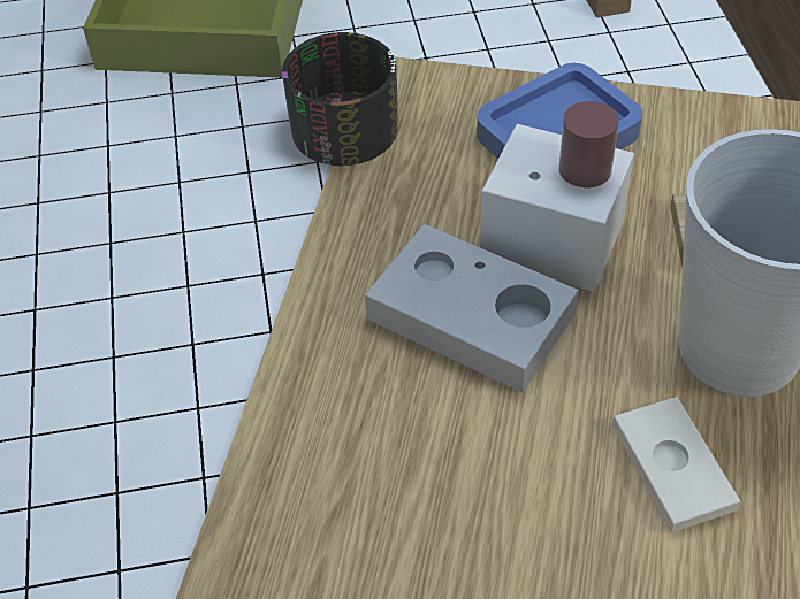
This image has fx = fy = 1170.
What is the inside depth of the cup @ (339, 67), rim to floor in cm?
4.3
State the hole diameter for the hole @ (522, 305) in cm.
2.9
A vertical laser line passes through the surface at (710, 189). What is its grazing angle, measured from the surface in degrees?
7
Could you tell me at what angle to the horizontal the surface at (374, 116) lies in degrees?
90
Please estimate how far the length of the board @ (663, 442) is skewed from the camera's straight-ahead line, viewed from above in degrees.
16
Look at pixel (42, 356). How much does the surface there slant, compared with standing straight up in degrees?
90
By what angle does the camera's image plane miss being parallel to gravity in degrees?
50
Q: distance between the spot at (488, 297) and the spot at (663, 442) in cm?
11.5
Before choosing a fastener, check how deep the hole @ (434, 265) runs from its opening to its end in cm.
0.7
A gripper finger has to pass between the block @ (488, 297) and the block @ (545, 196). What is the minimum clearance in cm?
0.8
